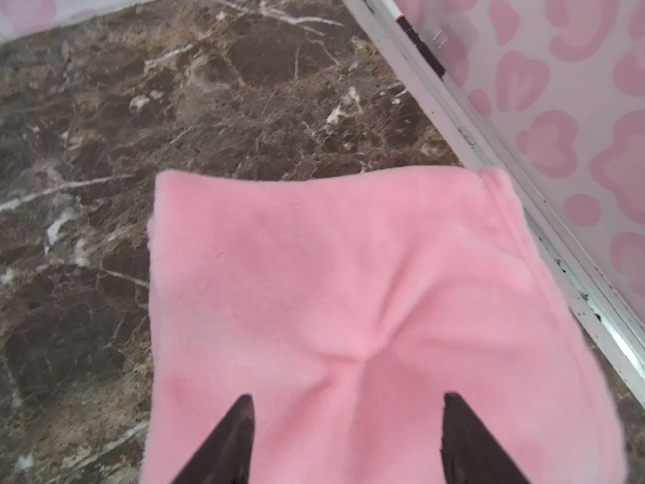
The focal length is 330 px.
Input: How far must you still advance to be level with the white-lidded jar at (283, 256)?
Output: I don't see the white-lidded jar anywhere in the frame.
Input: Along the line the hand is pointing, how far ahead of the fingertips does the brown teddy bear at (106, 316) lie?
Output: I can't spot any brown teddy bear.
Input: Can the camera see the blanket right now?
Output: yes
